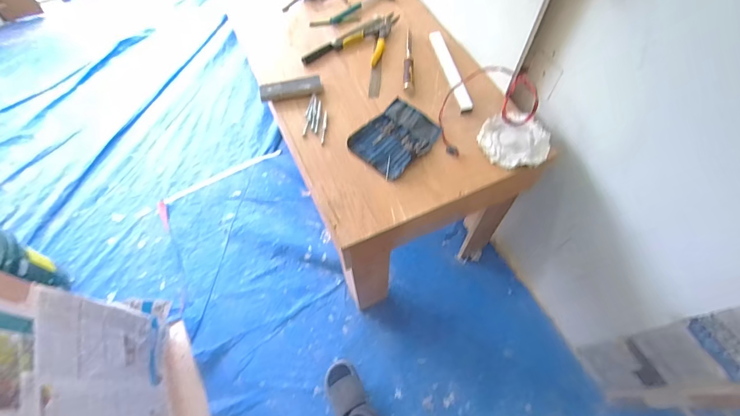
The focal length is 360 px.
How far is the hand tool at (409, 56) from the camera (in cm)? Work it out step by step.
Edges: (410, 30), (407, 90)
Physical size across the line of sight ≈ 17.9 cm
Apparent size = sqrt((410 - 407)^2 + (90 - 30)^2) = 60 px
Depth = focal length * physical size / apparent size = 360 * 17.9 / 60 = 107.4 cm
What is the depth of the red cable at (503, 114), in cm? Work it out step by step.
Edges: (440, 133), (536, 87)
Physical size across the line of sight ≈ 28.2 cm
Apparent size = sqrt((536 - 440)^2 + (133 - 87)^2) = 106 px
Depth = focal length * physical size / apparent size = 360 * 28.2 / 106 = 95.8 cm
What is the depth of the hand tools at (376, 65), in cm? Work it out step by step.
Edges: (379, 38), (373, 98)
Physical size across the line of sight ≈ 18.1 cm
Apparent size = sqrt((379 - 373)^2 + (98 - 38)^2) = 60 px
Depth = focal length * physical size / apparent size = 360 * 18.1 / 60 = 108.6 cm
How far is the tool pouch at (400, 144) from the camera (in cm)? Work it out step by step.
Edges: (366, 163), (423, 113)
Physical size across the line of sight ≈ 19.9 cm
Apparent size = sqrt((423 - 366)^2 + (163 - 113)^2) = 76 px
Depth = focal length * physical size / apparent size = 360 * 19.9 / 76 = 94.3 cm
